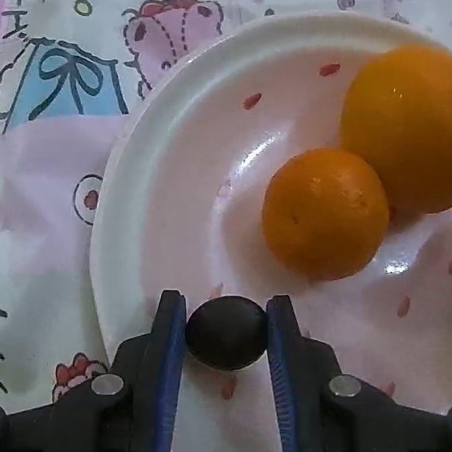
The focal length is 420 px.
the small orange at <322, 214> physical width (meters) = 0.04
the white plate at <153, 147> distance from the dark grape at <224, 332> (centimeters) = 7
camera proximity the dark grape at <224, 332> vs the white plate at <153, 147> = dark grape
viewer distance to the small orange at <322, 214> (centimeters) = 12
